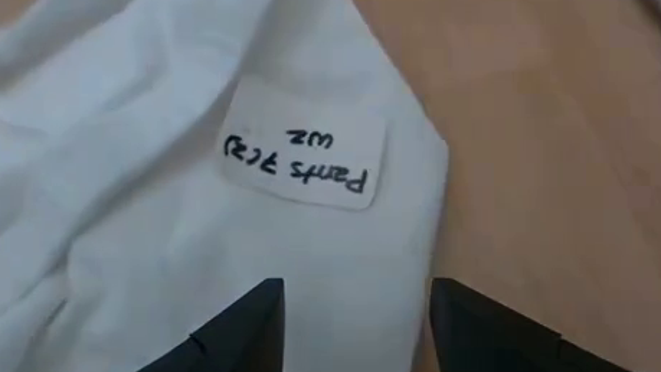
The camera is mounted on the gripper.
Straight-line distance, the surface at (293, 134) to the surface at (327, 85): 2.2cm.
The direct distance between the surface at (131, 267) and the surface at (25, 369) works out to 4.2cm.
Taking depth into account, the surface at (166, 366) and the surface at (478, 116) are 12.9cm apart.
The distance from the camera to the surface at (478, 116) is 15.8cm.
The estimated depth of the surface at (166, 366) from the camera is 6.2cm.
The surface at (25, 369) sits 12.9cm from the camera.
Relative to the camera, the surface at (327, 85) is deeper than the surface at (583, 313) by 2.7cm.
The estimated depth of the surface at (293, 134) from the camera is 15.3cm.
